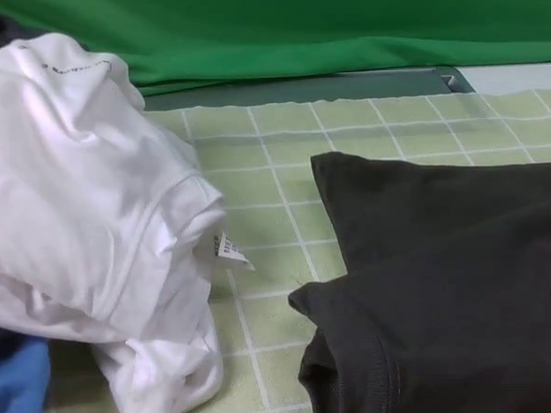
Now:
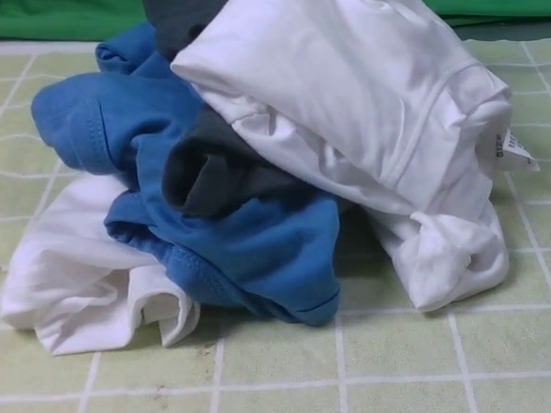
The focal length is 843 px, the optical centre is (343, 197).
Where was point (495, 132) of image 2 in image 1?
[212, 235]
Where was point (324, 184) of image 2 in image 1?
[33, 329]
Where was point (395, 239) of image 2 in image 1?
[113, 363]
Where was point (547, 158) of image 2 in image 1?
[266, 245]
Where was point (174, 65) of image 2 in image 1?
out of view
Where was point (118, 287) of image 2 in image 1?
out of view
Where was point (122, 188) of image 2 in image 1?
out of view
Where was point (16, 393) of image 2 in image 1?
out of view
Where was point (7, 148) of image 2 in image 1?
out of view
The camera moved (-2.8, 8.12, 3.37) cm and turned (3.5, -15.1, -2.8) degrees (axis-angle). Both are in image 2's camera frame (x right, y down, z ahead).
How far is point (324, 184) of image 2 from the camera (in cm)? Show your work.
Same point in image 1: (33, 329)
Lens distortion: too large to triangulate
Depth ≈ 34.8 cm
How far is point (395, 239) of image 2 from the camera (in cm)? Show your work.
Same point in image 1: (113, 363)
Lens distortion: small
With the camera's turn undone = (113, 363) rotated by (-3.5, 15.1, 2.8) degrees = (330, 404)
Disparity in y = 404 - 239 = 165 px
Pixels from centre = 404 - 197 = 207 px
Depth = (focal length · move down - pixels from centre · move ahead) / disparity = (843 · 8.12 - 207 · 3.37) / 165 = (6845.16 - 697.59) / 165 = 6147.57 / 165 = 37.3 cm
